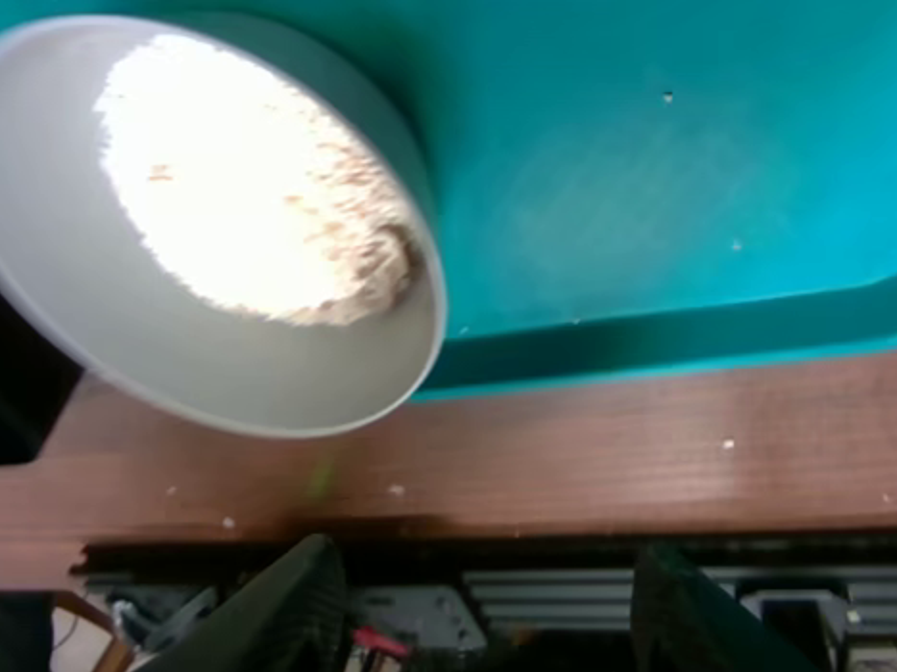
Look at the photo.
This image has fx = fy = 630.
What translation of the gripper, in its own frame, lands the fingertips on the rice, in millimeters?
Move the gripper 64 millimeters to the left, 32 millimeters up and 105 millimeters forward.
